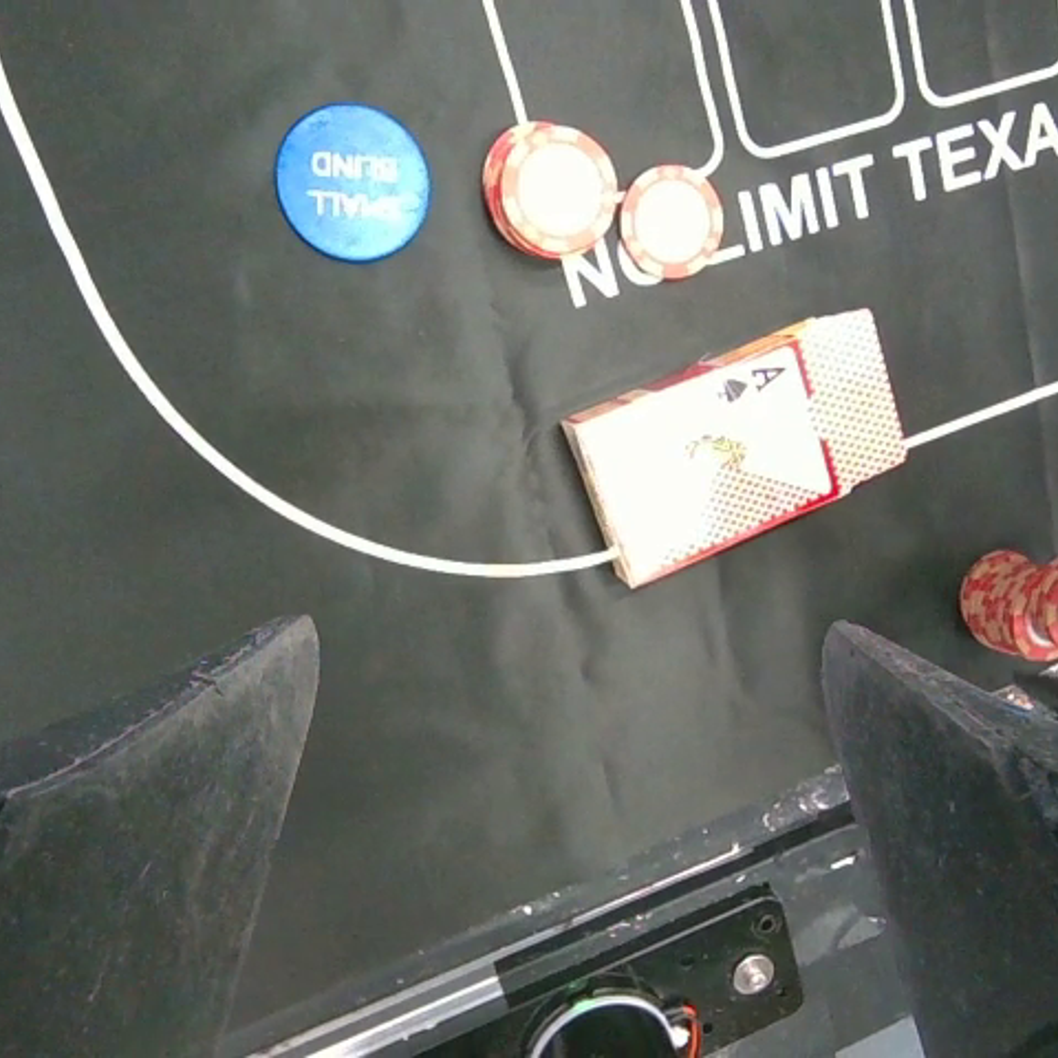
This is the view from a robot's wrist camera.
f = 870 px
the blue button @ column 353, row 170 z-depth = 28.3 cm
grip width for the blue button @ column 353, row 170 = 4.9 cm
